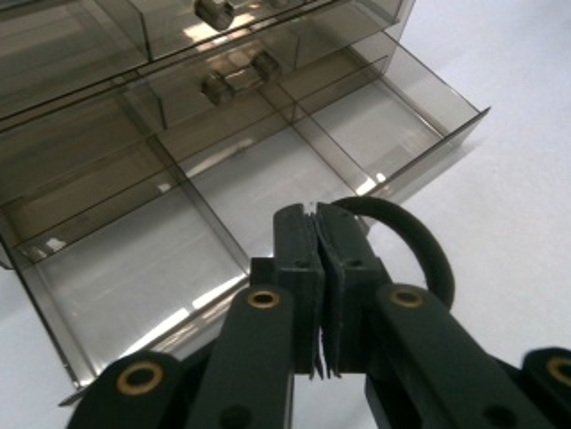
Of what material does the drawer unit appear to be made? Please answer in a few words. Transparent, tinted plastic
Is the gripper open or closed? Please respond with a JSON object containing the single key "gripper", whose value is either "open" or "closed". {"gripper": "closed"}
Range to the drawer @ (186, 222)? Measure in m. 0.183 m
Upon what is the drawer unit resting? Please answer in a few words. On a white surface
